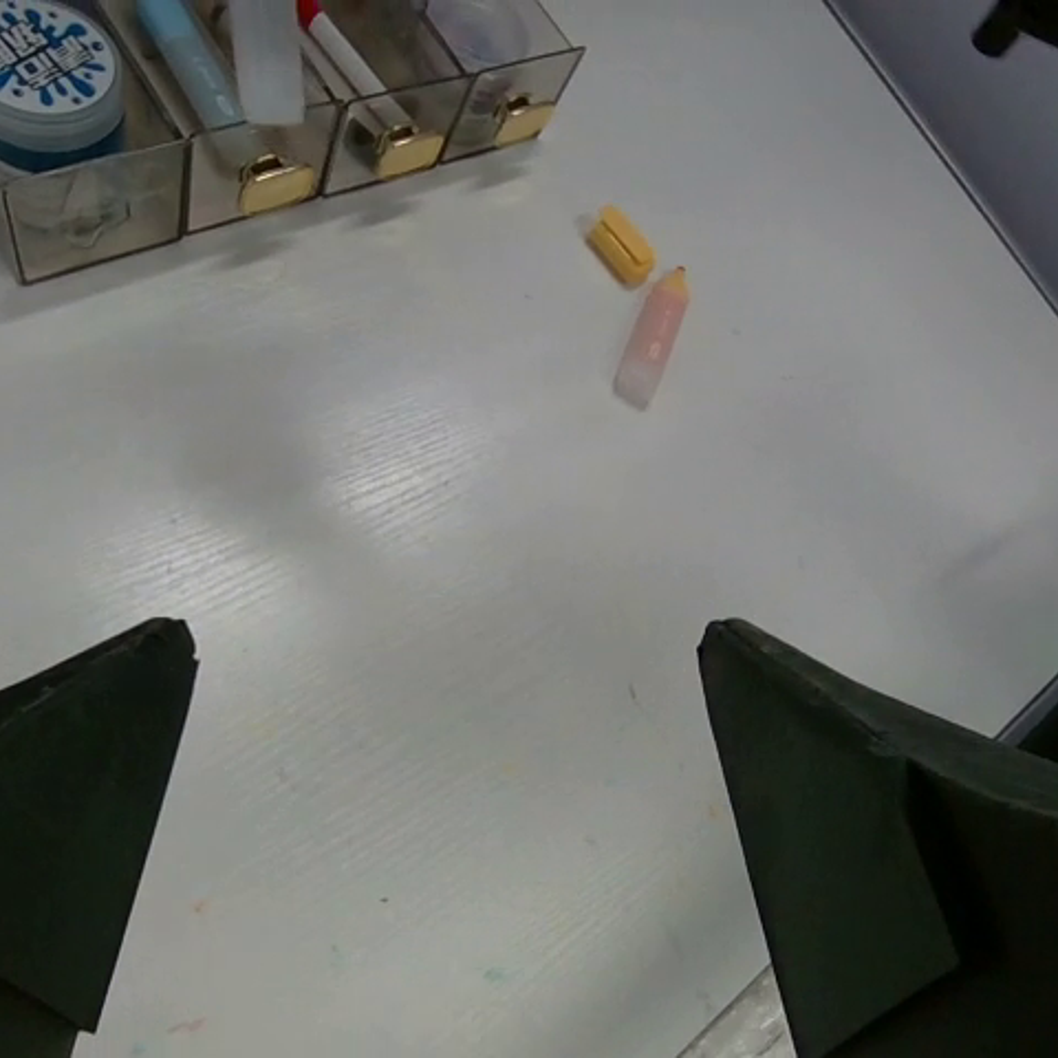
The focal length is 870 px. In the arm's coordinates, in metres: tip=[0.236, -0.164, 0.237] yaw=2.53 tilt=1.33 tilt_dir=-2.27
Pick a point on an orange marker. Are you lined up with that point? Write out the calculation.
Orange marker: at (660, 320)
Where the gripper would land, going straight down: (284, 800)
Error right in the image ≈ 0.188 m
Error up in the image ≈ 0.274 m
Image right, in the arm's axes = (cos(yaw), sin(yaw)) = (cos(2.53), sin(2.53)) = (-0.819, 0.574)
Image up, in the arm's axes = (-sin(yaw), cos(yaw)) = (-0.574, -0.819)
Move = error right × image right + error up × image up = 0.188 × (-0.819, 0.574) + 0.274 × (-0.574, -0.819) = (-0.311, -0.116) m
New position = tip + move = (0.236, -0.164) + (-0.311, -0.116) = (-0.075, -0.280) m
Length of the move = √((-0.311)² + (-0.116)²) = 0.332 m
Lined up (within 0.02 m)? 0.332 ≥ 0.02, so no
